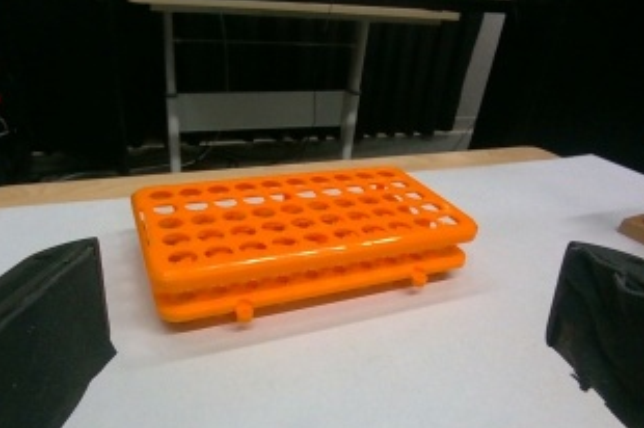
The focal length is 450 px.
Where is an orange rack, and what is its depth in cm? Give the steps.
Pixel: (264, 242)
Edge pixels: (145, 258), (474, 229)
Span in the image = sqrt((474 - 145)**2 + (258 - 229)**2) = 330 px
Real span ~ 23.7 cm
Distance from the camera = focal length * real span / span in the image = 450 * 23.7 / 330 = 32.3 cm
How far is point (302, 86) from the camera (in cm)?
216.7
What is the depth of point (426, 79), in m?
2.47
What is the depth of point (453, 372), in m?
0.28
